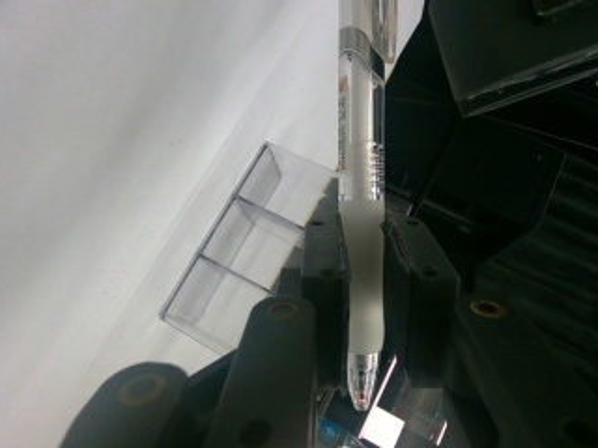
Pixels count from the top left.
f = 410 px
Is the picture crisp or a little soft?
The picture is a little soft and grainy, though the main shapes are easy to make out.

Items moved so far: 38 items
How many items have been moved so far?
38 items have been moved so far.

Assess if the spot at (576, 254) is at a larger distance from the camera than the spot at (128, 94). (Y/N)
Y

The box at pixel (240, 252) or the spot at (8, 36), farther from camera?
the box at pixel (240, 252)

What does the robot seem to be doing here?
It seems to be picking up or moving a pen with its gripper.

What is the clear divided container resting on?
The clear divided container is resting on a white surface.

